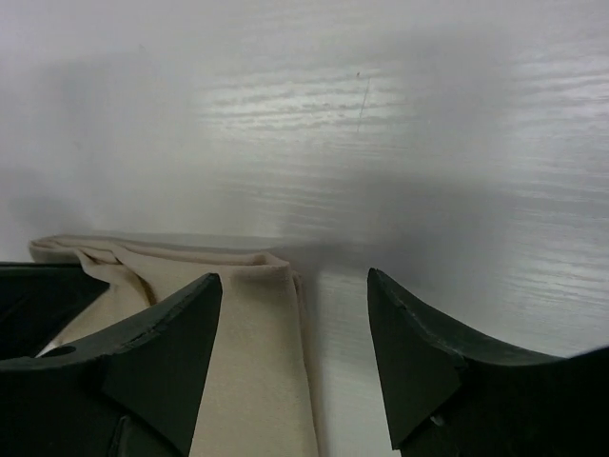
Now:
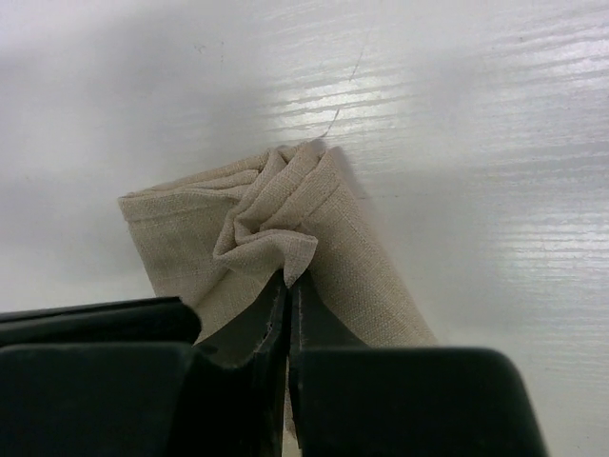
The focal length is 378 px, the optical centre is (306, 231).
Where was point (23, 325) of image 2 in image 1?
on the gripper
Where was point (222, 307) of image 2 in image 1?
[90, 319]
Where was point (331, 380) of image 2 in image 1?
on the gripper
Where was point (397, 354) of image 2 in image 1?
on the gripper
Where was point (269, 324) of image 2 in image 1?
on the gripper
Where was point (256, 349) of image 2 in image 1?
on the gripper
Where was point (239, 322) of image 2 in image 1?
on the gripper
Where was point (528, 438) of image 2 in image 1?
on the gripper
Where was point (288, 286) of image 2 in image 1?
on the gripper
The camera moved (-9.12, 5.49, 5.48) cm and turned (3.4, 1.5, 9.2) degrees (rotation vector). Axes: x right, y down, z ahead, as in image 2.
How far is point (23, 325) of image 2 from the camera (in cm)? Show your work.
Same point in image 1: it moves with the camera, so can't triangulate
Depth by eye ≈ 9.3 cm
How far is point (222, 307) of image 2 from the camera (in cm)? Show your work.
Same point in image 1: (90, 319)
Lens distortion: small
Corrected for the turn = (90, 319) rotated by (-3.4, -1.5, -9.2) degrees = (92, 380)
Parallax in x = 92 - 222 = -130 px
Pixels from centre = 92 - 306 = -214 px
Depth = (focal length × move right - pixels from centre × move ahead) / parallax = (378 × (-9.12) - (-214) × 5.48) / (-130) = (-3447.36 - (-1172.72)) / (-130) = -2274.64 / (-130) = 17.5 cm
